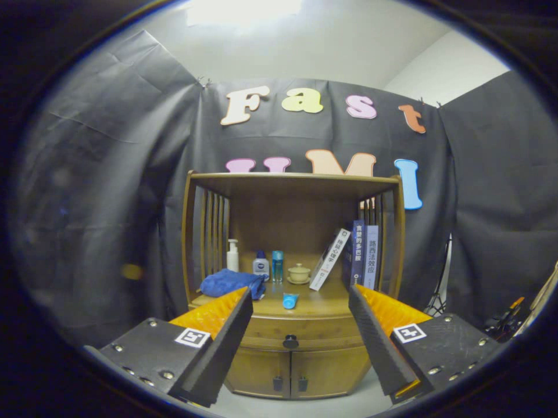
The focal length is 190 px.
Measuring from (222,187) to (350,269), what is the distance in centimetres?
49.4

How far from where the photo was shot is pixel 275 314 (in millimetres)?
397

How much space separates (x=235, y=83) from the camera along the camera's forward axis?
1.029 m

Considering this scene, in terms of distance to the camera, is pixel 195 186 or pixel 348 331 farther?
pixel 195 186

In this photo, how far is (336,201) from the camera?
2.441 ft

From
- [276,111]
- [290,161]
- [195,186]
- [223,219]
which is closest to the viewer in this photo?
[195,186]

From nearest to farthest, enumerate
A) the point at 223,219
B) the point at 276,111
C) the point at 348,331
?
the point at 348,331 → the point at 223,219 → the point at 276,111

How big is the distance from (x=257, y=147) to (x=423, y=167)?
3.013 ft

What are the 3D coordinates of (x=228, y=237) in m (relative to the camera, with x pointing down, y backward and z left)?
(0.132, -0.754, 0.208)

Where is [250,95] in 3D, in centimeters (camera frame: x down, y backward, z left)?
(-83.5, -100.7, 20.9)

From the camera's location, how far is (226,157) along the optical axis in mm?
915

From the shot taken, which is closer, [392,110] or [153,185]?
[153,185]

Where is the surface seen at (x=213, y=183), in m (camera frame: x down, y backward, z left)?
(-0.084, -0.511, 0.187)

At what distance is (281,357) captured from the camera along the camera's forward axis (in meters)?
0.344

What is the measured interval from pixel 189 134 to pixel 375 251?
1.097 meters

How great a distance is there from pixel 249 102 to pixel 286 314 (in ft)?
3.966

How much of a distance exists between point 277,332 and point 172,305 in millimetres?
681

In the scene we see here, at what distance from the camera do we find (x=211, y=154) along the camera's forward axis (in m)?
0.928

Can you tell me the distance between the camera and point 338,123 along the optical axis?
2.971ft

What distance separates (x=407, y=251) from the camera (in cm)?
75.1

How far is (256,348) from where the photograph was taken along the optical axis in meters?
0.355

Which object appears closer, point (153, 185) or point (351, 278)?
point (351, 278)

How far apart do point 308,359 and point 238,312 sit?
0.447 metres
